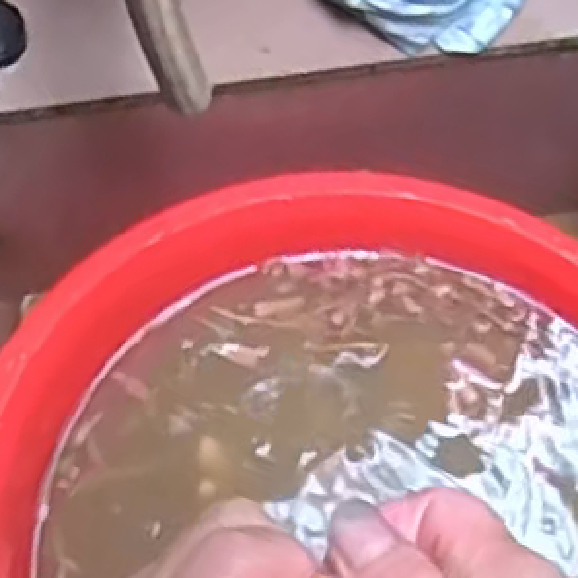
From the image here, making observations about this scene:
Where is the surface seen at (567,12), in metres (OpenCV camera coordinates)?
(0.144, -0.143, 0.586)

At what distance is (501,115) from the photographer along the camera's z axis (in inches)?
24.43

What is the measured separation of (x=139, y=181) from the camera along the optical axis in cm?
66.9

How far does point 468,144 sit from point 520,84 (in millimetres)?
53

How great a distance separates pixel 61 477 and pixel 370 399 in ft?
0.55

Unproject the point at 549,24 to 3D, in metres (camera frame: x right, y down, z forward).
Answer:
(0.135, -0.137, 0.584)

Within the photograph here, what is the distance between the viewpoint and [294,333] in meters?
0.62

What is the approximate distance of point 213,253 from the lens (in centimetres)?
61.9

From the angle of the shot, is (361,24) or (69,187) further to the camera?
(69,187)

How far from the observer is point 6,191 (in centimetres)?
64.0

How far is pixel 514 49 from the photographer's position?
584 millimetres

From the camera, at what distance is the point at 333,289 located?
0.64 m

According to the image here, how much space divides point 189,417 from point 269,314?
0.236 ft

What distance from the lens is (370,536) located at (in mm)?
271

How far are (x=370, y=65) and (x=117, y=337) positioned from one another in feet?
0.63

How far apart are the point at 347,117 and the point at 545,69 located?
0.11m

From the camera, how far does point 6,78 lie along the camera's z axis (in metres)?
0.56

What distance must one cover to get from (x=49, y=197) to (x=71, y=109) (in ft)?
0.30

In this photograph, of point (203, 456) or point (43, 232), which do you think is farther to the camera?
point (43, 232)

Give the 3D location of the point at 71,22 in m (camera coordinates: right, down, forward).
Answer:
(-0.108, -0.132, 0.573)
